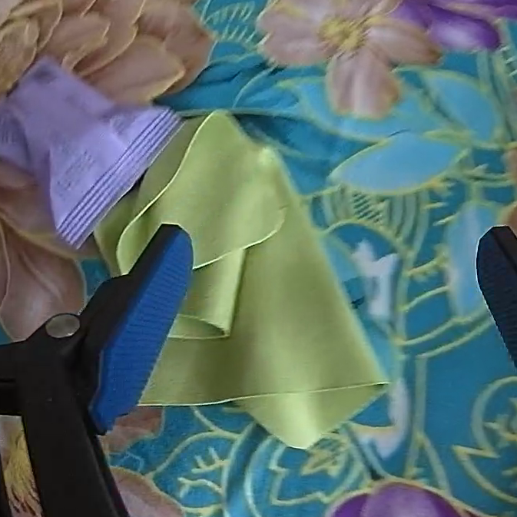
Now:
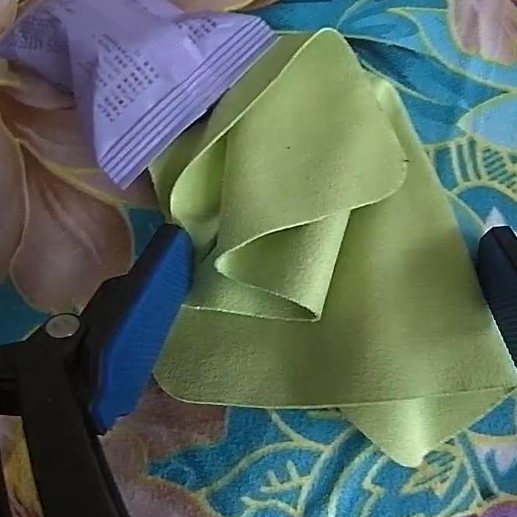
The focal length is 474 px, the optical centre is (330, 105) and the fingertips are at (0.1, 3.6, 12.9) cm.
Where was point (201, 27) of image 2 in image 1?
[123, 121]
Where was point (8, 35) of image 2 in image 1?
out of view
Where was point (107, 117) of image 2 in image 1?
[60, 196]
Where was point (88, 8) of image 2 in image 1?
[40, 109]
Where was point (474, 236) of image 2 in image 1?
[346, 263]
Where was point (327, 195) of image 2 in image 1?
[225, 240]
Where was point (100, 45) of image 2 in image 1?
[50, 141]
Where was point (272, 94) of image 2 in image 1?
[182, 166]
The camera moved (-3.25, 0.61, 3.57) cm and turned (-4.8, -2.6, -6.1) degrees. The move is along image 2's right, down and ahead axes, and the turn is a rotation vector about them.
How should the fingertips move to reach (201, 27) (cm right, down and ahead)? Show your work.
Same point in image 1: (123, 121)
Lens distortion: too large to triangulate
Depth by eye: about 13.2 cm
Right of the camera = (x - centre x) * depth / focal length = (201 - 330) * 13.2 / 474 = -3.6 cm
Down from the camera = (y - centre y) * depth / focal length = (27 - 105) * 13.2 / 474 = -2.2 cm
From the fingertips = (right, down, depth) - fingertips = (-3.6, -2.2, 13.2) - (0.1, 3.6, 12.9) = (-3.7, -5.8, 0.3) cm
Is that point where the fingertips would close? no
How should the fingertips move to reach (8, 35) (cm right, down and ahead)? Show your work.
Same point in image 1: out of view, so can't triangulate
Depth by eye: about 13.9 cm
Right of the camera: about -11.4 cm
Down from the camera: about -2.5 cm
From the fingertips = (right, down, depth) - fingertips = (-11.4, -2.5, 13.9) - (0.1, 3.6, 12.9) = (-11.5, -6.1, 1.0) cm
Is that point where the fingertips would close? no
